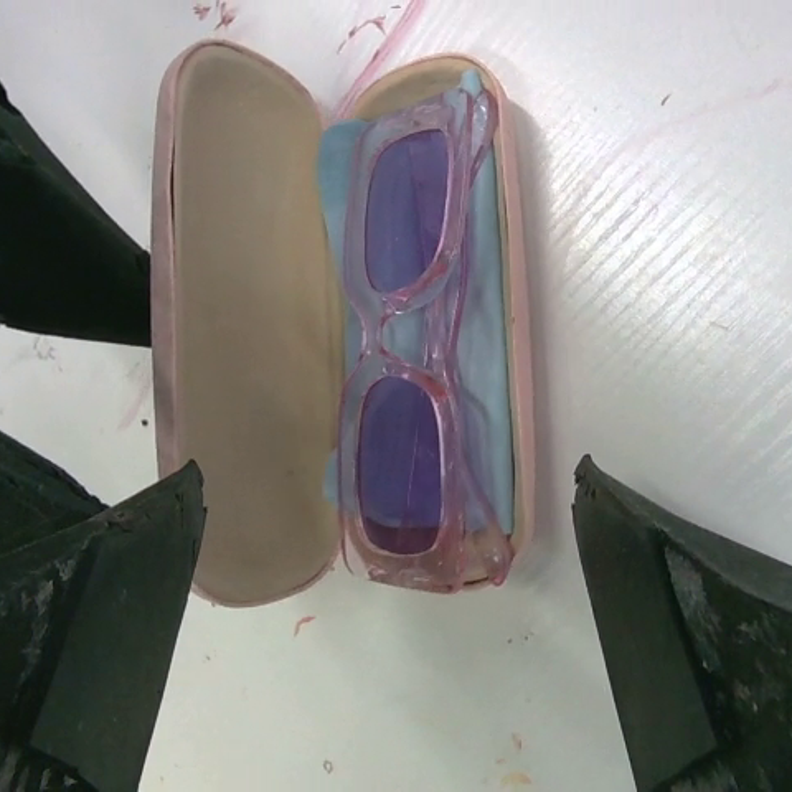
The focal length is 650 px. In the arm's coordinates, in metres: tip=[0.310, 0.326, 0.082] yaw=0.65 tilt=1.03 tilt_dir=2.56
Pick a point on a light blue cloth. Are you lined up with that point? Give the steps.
Light blue cloth: at (482, 337)
Spot straight below the gripper: (456, 476)
Error right in the image ≈ 0.007 m
Error up in the image ≈ 0.039 m
Image right, in the arm's axes = (cos(yaw), sin(yaw)) = (cos(0.65), sin(0.65)) = (0.796, 0.605)
Image up, in the arm's axes = (-sin(yaw), cos(yaw)) = (-0.605, 0.796)
Move = error right × image right + error up × image up = 0.007 × (0.796, 0.605) + 0.039 × (-0.605, 0.796) = (-0.018, 0.035) m
New position = tip + move = (0.310, 0.326) + (-0.018, 0.035) = (0.292, 0.361) m
Distance to move = √((-0.018)² + 0.035²) = 0.039 m
Lined up (within 0.02 m)? 0.039 ≥ 0.02, so no
